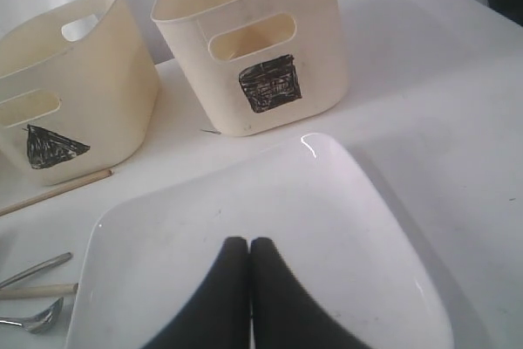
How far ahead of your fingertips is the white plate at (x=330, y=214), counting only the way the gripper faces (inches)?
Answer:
7.9 in from the fingertips.
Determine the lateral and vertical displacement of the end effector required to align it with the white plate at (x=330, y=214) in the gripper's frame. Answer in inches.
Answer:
Go 2.8 in to the right and 3.6 in down.
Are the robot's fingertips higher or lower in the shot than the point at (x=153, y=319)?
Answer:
In the shot, the robot's fingertips appear higher than the point at (x=153, y=319).
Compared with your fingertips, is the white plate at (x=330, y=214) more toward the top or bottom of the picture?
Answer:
The white plate at (x=330, y=214) is nearer the top of the picture than the fingertips.
